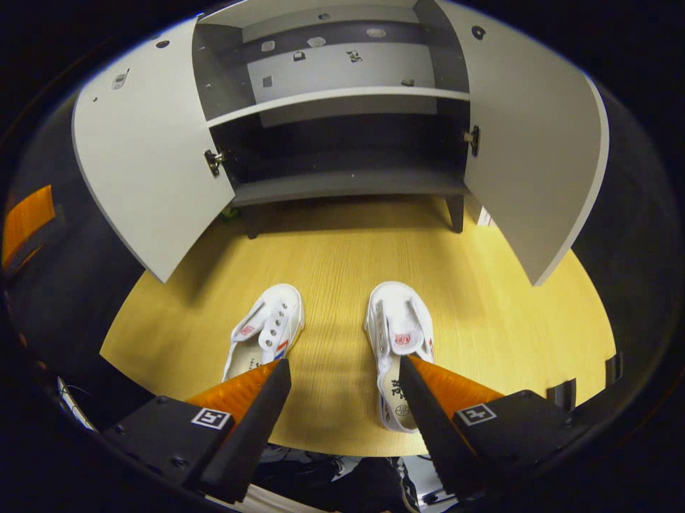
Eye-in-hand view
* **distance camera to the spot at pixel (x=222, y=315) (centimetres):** 36
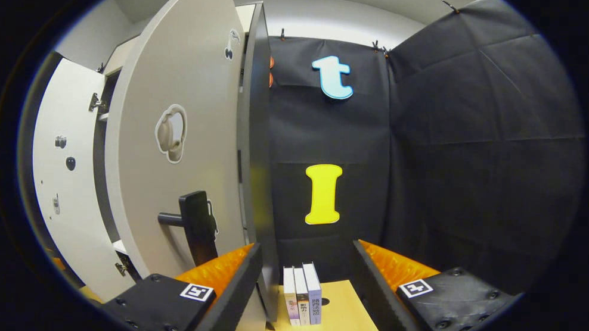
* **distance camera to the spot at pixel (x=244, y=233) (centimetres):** 32
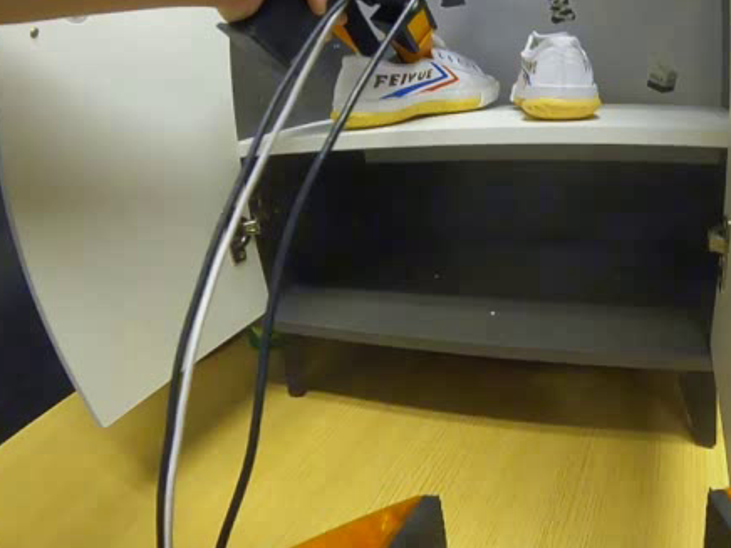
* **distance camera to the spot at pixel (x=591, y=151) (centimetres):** 62
